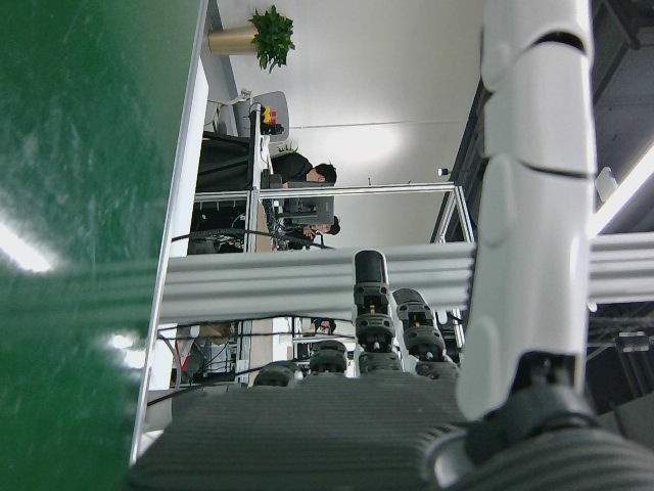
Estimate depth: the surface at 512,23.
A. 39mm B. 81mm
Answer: B. 81mm
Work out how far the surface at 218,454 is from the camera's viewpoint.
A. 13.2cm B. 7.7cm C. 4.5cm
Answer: B. 7.7cm
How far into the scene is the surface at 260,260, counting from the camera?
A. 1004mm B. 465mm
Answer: B. 465mm
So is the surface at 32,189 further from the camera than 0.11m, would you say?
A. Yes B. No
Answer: A. Yes
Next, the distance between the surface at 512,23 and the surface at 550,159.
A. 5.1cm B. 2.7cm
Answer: B. 2.7cm
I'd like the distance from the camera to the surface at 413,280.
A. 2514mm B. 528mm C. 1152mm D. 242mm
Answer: B. 528mm
